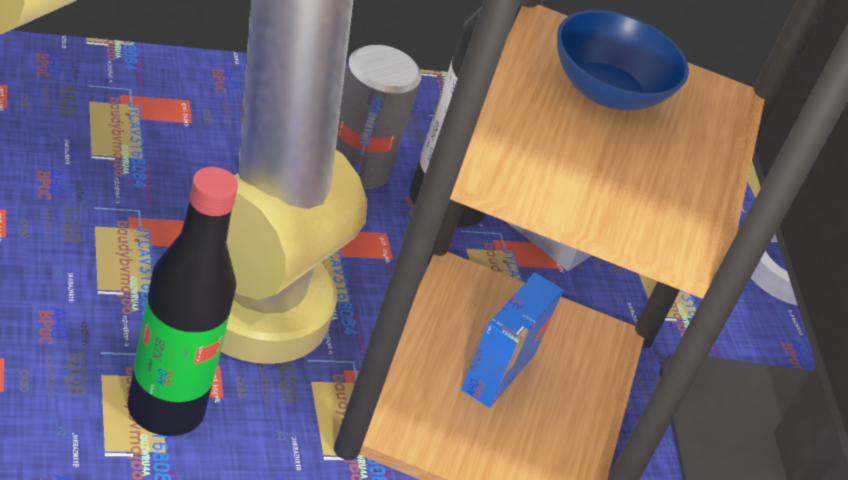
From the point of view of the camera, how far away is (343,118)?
139.8 cm

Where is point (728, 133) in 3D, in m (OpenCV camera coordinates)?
(0.224, -0.078, 1.153)

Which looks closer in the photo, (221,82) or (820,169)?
(820,169)

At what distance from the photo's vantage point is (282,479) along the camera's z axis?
3.861 feet

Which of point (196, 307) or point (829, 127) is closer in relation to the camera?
point (829, 127)

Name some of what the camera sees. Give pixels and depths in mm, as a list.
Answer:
- box (511, 339): 1216 mm
- can (376, 110): 1375 mm

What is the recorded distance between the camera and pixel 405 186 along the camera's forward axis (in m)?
1.462

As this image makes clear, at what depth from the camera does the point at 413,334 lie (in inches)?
51.42

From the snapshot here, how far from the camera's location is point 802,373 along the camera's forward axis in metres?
1.397

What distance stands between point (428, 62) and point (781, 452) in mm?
1711

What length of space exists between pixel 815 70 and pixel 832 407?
0.299 metres

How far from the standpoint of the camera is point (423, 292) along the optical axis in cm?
134.6

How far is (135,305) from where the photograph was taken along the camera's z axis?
1267 millimetres

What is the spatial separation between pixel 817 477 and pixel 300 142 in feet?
1.680

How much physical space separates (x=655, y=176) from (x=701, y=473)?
12.01 inches

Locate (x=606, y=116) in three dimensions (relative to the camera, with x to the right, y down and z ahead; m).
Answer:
(0.131, -0.089, 1.130)

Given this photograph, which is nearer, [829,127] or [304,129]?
[829,127]

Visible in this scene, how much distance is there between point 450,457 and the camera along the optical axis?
1.218 meters
